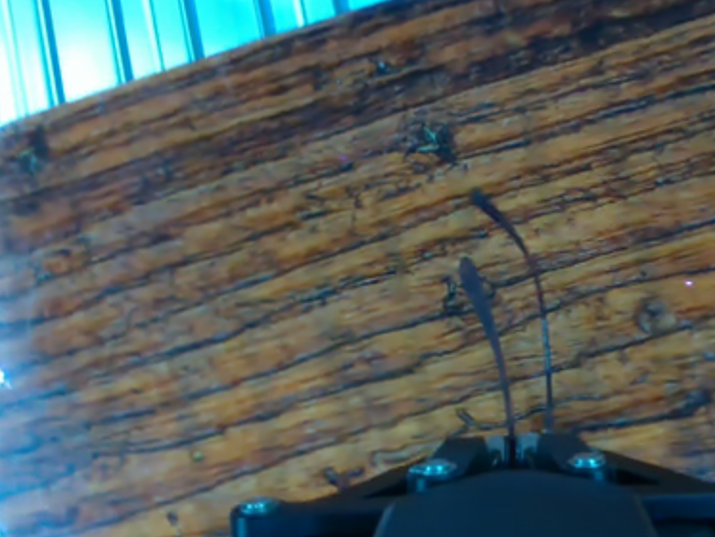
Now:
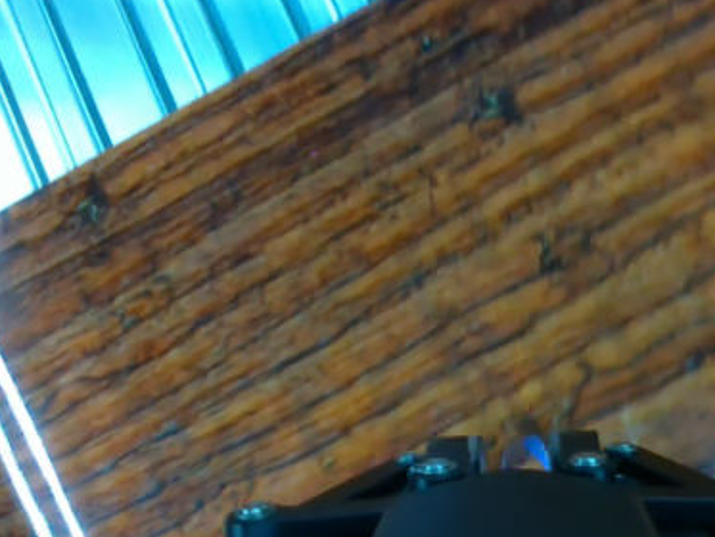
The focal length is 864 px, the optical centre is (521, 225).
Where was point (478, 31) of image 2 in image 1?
[432, 65]
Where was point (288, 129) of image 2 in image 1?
[231, 121]
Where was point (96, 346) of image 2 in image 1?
[7, 292]
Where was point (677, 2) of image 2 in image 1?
[626, 79]
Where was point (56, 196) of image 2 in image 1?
[2, 140]
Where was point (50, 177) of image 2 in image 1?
[1, 120]
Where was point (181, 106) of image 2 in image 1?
[137, 78]
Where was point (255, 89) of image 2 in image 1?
[209, 76]
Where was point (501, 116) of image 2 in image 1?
[437, 152]
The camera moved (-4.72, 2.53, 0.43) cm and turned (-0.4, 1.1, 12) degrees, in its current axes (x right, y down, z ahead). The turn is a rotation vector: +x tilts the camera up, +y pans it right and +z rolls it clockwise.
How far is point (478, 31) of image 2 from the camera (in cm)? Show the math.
In image 1: (432, 65)
Lens distortion: small
Without the rotation = (432, 65) rotated by (0.4, -1.1, -12) degrees = (383, 82)
Parallax in x = 383 - 478 = -95 px
Pixels from centre = 383 - 521 = -138 px
Depth = (focal length * move right - pixels from centre * move ahead) / parallax = (864 * (-4.72) - (-138) * 0.43) / (-95) = (-4078.08 - (-59.34)) / (-95) = -4018.74 / (-95) = 42.3 cm
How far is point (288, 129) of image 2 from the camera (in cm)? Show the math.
In image 1: (231, 121)
Lens distortion: small
Without the rotation = (231, 121) rotated by (0.4, -1.1, -12) degrees = (196, 179)
Parallax in x = 196 - 288 = -92 px
Pixels from centre = 196 - 521 = -325 px
Depth = (focal length * move right - pixels from centre * move ahead) / parallax = (864 * (-4.72) - (-325) * 0.43) / (-92) = (-4078.08 - (-139.75)) / (-92) = -3938.33 / (-92) = 42.8 cm
